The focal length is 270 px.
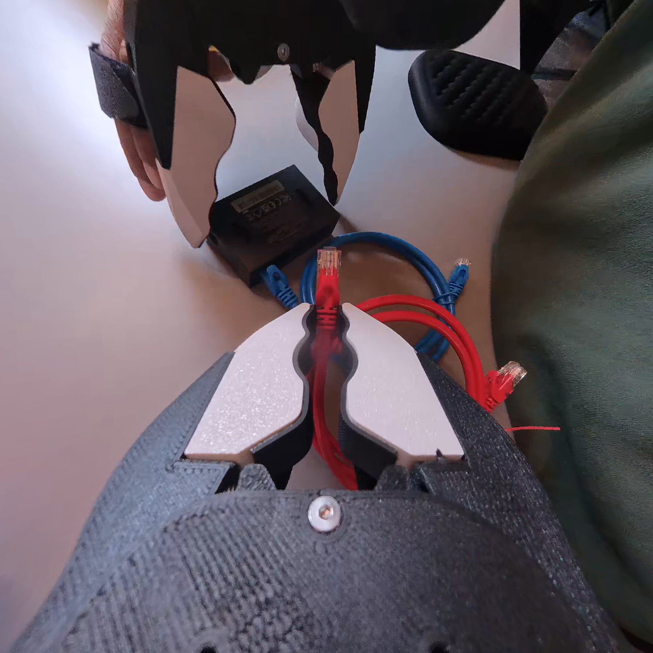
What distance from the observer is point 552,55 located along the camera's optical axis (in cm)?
196.4

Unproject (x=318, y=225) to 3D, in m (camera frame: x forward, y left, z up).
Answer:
(0.195, 0.006, 0.072)

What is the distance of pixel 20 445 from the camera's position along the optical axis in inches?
5.54

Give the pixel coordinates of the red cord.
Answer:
[437,326]

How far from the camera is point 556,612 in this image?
0.040m

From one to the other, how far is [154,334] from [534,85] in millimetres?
494

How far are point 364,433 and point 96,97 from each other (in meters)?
0.298

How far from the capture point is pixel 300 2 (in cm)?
10.9

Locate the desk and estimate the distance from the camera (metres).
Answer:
(70, 282), 0.167 metres

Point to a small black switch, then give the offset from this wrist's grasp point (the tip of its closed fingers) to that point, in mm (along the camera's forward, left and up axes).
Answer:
[272,226], offset (40, 36, 58)

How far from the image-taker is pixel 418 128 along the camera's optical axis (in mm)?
287

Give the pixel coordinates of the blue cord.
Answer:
[385,239]

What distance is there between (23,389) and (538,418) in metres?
0.332

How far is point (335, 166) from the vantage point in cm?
18.2

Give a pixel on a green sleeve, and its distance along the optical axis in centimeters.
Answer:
(583,318), 19.0 centimeters

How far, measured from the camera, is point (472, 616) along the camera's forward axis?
1.54 inches

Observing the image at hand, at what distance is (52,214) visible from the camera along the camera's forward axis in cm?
17.4

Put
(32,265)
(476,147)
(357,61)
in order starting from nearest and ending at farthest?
(357,61), (32,265), (476,147)

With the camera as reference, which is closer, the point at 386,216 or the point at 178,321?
the point at 178,321

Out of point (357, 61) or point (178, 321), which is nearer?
point (357, 61)

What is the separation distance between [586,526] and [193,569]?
24.5 centimetres

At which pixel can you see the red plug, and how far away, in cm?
[328, 268], 13.3 cm

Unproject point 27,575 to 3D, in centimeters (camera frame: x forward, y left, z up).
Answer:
(12.9, 14.1, -11.7)
